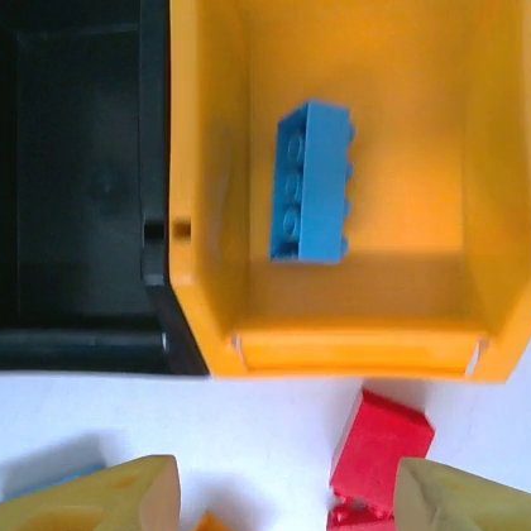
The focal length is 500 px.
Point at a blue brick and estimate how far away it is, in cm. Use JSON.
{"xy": [315, 135], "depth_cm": 19.9}
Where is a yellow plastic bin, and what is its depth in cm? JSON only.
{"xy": [441, 287], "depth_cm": 22.4}
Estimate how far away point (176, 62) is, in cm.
16.1
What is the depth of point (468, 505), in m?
0.072
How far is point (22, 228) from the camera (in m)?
0.253
